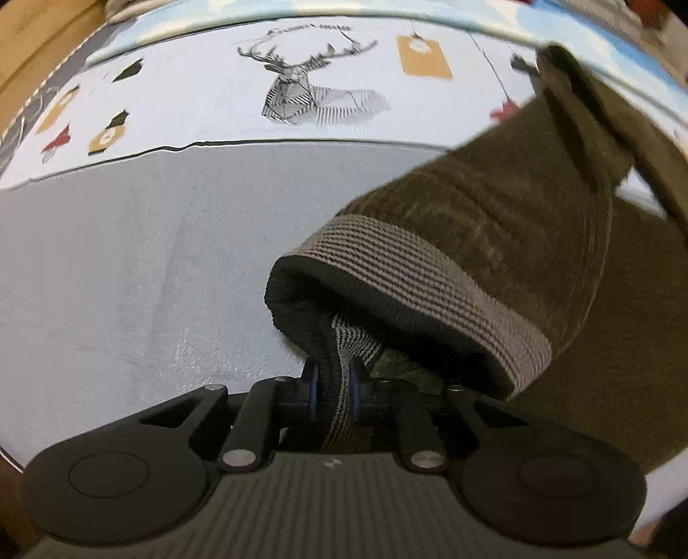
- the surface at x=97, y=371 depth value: 19 cm
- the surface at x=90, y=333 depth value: 20 cm
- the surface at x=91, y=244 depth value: 23 cm
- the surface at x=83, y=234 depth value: 24 cm
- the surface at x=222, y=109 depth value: 28 cm
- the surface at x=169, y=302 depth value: 21 cm
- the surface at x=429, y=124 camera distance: 27 cm
